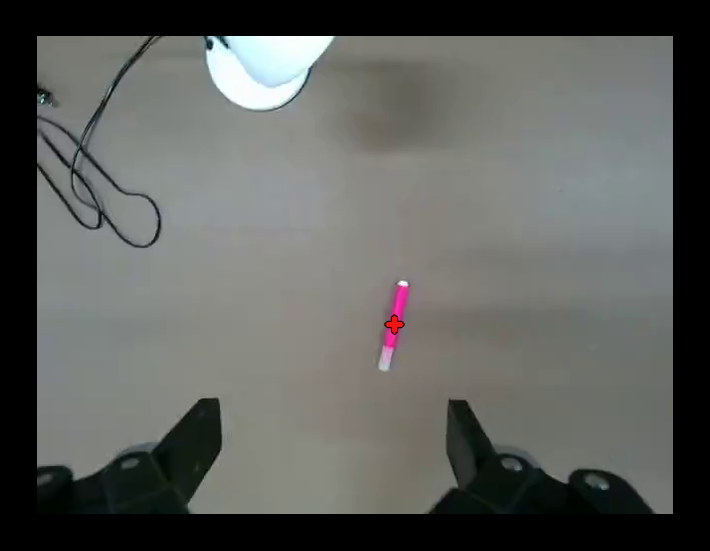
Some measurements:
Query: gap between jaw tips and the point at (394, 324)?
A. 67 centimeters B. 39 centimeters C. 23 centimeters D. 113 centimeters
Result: B.
